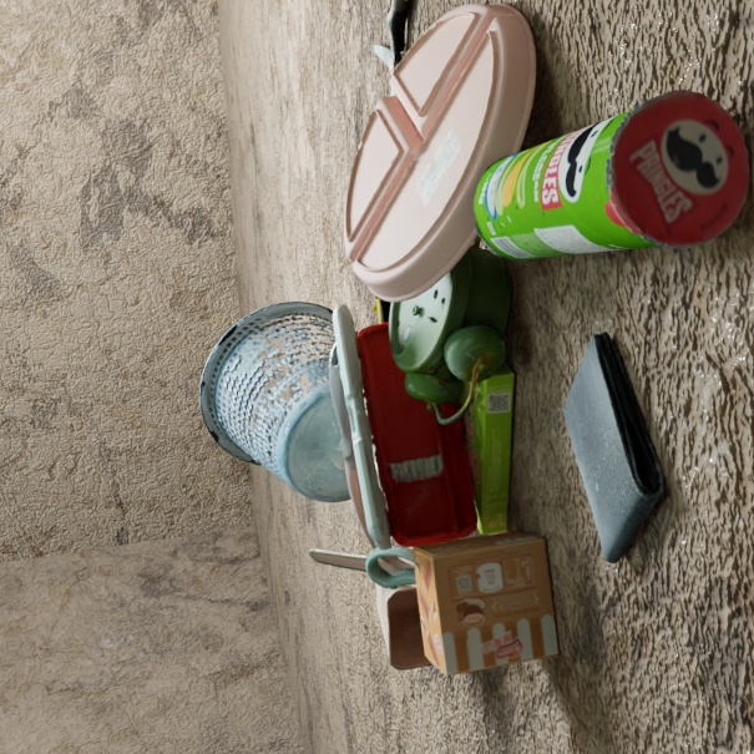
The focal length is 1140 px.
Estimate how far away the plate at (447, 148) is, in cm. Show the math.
Edges: (508, 5), (370, 291)
Physical span: about 23.2 cm
Span in pixels = sqrt((508 - 370)^2 + (291 - 5)^2) = 318 px
Depth = focal length * physical span / span in pixels = 1140 * 23.2 / 318 = 83.2 cm
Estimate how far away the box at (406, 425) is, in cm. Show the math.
Edges: (382, 322), (426, 546)
Physical span: about 18.9 cm
Span in pixels = sqrt((426 - 382)^2 + (546 - 322)^2) = 228 px
Depth = focal length * physical span / span in pixels = 1140 * 18.9 / 228 = 94.5 cm
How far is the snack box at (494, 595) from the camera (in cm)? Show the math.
Edges: (419, 613), (553, 595)
Physical span: about 10.8 cm
Span in pixels = sqrt((553 - 419)^2 + (613 - 595)^2) = 135 px
Depth = focal length * physical span / span in pixels = 1140 * 10.8 / 135 = 91.2 cm
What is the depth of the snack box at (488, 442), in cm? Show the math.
Edges: (491, 375), (486, 534)
Physical span: about 13.6 cm
Span in pixels = sqrt((491 - 486)^2 + (534 - 375)^2) = 159 px
Depth = focal length * physical span / span in pixels = 1140 * 13.6 / 159 = 97.5 cm
